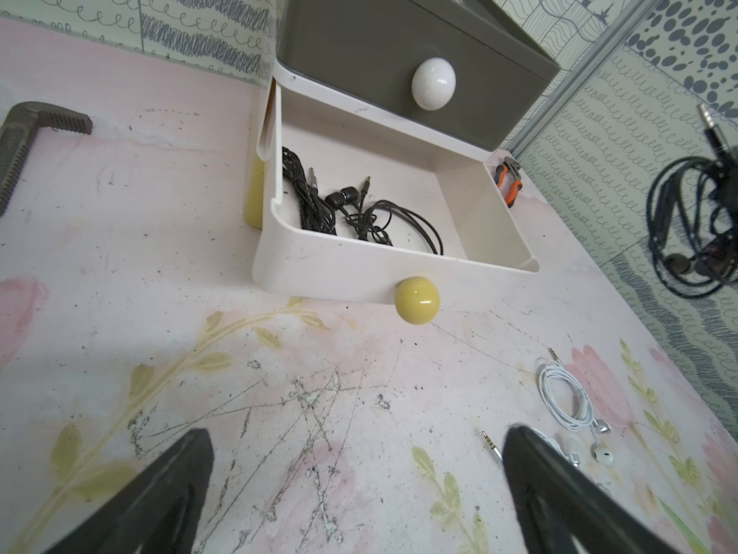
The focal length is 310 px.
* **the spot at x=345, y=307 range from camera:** 0.303 m
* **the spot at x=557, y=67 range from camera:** 0.228 m
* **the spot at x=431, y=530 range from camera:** 0.232 m
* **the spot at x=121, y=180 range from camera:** 0.265 m
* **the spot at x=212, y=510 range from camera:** 0.182 m
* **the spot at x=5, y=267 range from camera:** 0.195 m
